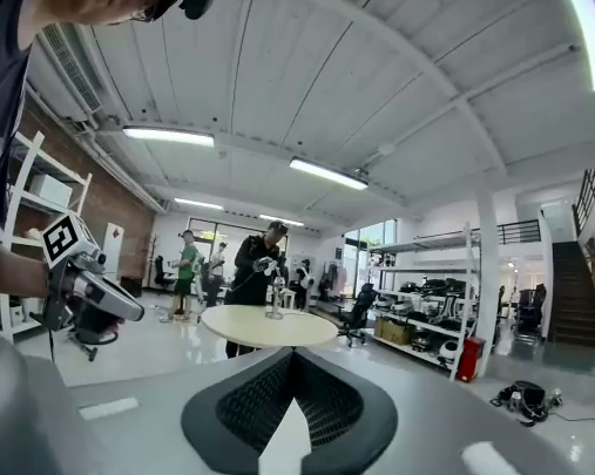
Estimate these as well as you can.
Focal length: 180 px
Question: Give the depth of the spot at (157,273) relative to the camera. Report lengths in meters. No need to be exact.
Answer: From where the picture was taken, the spot at (157,273) is about 4.5 metres away.

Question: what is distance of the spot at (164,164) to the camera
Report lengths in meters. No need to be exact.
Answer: From the viewpoint of this photo, the spot at (164,164) is 3.0 metres away.

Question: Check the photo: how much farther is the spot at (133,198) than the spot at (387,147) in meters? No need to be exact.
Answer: The additional distance from the camera to the spot at (133,198), beyond the spot at (387,147), is 1.8 metres.

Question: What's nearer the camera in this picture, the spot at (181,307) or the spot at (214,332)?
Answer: Of the two, the spot at (181,307) and the spot at (214,332), the one nearest the camera is the spot at (214,332).

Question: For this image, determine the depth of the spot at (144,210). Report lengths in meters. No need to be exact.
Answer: Measured from the camera, the spot at (144,210) is 4.2 metres away.

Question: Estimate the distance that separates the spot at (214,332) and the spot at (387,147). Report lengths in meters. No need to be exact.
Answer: The Euclidean distance from the spot at (214,332) to the spot at (387,147) measures 2.3 metres.

